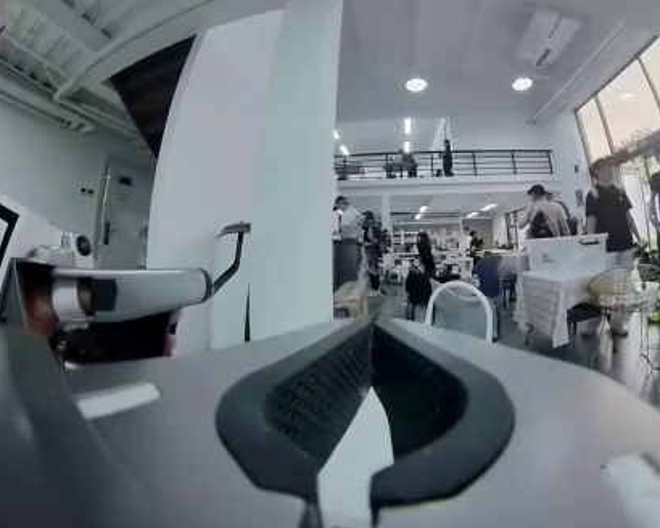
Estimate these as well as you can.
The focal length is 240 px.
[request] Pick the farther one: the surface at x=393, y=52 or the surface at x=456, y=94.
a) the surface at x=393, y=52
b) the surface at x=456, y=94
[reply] b) the surface at x=456, y=94
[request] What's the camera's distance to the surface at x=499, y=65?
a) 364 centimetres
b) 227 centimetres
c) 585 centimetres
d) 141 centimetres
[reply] a) 364 centimetres
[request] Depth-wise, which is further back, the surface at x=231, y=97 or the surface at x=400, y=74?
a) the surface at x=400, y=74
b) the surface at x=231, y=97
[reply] a) the surface at x=400, y=74
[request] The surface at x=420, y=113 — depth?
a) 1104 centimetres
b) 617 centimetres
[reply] b) 617 centimetres
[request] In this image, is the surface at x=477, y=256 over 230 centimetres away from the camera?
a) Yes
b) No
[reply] a) Yes
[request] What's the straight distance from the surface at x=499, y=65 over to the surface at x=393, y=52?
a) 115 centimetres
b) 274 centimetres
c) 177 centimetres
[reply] b) 274 centimetres
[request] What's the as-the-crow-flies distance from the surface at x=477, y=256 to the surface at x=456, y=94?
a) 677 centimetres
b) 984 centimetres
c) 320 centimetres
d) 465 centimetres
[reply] d) 465 centimetres
